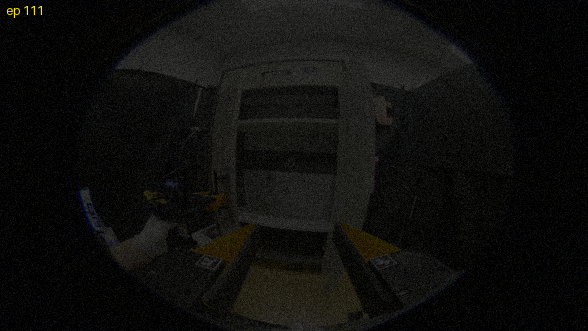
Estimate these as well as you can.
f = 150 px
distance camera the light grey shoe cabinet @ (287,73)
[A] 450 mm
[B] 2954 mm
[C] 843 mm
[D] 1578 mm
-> A
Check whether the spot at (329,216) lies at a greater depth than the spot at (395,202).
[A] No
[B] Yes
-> A
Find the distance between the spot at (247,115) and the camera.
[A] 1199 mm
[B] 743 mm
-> B
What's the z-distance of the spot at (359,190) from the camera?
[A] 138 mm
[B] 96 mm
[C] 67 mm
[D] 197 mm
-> D
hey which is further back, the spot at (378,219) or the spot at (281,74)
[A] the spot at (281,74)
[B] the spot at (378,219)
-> B
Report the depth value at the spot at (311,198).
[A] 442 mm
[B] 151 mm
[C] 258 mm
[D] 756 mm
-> D
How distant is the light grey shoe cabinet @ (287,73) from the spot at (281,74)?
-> 21 mm.
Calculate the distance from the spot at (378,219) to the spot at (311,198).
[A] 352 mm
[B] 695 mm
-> B
